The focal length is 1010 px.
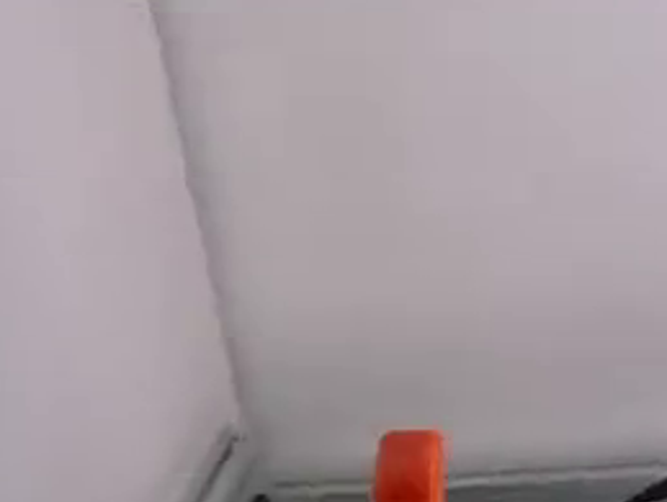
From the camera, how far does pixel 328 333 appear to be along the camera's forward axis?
1.019 meters

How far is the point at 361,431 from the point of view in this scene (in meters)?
1.051

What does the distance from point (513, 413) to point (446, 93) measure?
333 mm

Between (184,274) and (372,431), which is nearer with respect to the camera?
(184,274)

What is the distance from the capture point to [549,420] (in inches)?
39.70

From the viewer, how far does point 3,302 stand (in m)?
0.662

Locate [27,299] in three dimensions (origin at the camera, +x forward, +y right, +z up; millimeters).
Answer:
(686, -201, -33)

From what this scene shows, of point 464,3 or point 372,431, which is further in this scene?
point 372,431

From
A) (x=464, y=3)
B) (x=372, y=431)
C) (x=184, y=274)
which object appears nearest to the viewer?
(x=464, y=3)

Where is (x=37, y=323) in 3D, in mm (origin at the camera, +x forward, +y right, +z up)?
(698, -198, -49)

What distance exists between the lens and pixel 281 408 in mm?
1056

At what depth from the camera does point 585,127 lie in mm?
899

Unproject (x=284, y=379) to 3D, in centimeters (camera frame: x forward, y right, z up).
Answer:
(104.5, -4.9, -13.3)

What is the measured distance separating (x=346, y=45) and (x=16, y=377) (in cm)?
42.8

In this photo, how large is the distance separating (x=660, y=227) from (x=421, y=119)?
9.65 inches

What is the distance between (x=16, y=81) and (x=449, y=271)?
0.445m

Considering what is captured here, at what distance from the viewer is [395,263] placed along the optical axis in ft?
3.218

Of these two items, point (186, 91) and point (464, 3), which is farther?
point (186, 91)

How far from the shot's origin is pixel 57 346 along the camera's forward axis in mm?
722

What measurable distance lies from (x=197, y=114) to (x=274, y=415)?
0.321 meters

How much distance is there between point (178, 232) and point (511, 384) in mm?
359

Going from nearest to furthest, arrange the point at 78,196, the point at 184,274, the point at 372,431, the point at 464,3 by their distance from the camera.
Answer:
the point at 78,196 → the point at 464,3 → the point at 184,274 → the point at 372,431

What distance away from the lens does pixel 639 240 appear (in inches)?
36.41
